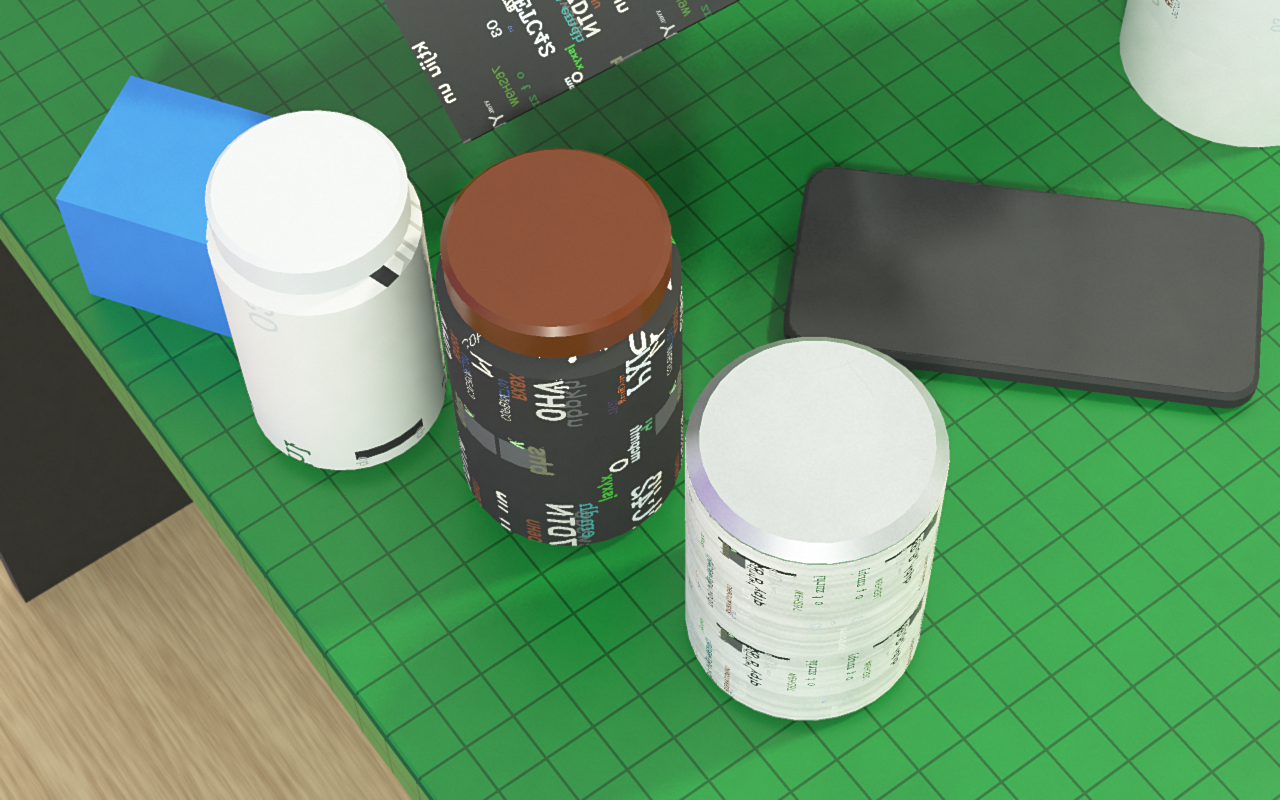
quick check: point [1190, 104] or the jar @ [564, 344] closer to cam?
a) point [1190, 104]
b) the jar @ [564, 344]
b)
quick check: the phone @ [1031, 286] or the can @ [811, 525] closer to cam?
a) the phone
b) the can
b)
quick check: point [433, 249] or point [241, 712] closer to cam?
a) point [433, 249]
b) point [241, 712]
a)
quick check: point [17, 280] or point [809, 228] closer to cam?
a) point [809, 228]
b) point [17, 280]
a)
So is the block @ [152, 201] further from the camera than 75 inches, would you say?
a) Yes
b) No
b)
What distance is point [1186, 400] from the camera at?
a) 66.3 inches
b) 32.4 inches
b)
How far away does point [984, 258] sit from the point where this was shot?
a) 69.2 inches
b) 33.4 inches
b)
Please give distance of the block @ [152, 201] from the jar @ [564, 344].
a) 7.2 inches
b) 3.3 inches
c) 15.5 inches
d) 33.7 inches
a)
